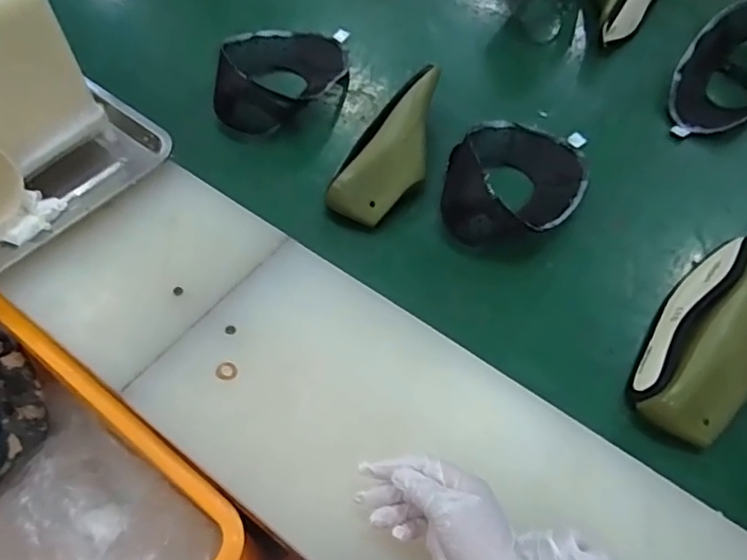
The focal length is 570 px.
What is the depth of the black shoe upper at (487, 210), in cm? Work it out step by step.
Edge pixels: (443, 184), (587, 184)
Actual span: about 17.2 cm
Span in the image = 587 - 443 = 144 px
Distance from the camera = focal length * actual span / span in the image = 570 * 17.2 / 144 = 68.1 cm
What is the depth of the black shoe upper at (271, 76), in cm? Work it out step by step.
Edge pixels: (214, 83), (349, 83)
Actual span: about 18.4 cm
Span in the image = 349 - 214 = 135 px
Distance from the camera = focal length * actual span / span in the image = 570 * 18.4 / 135 = 77.7 cm
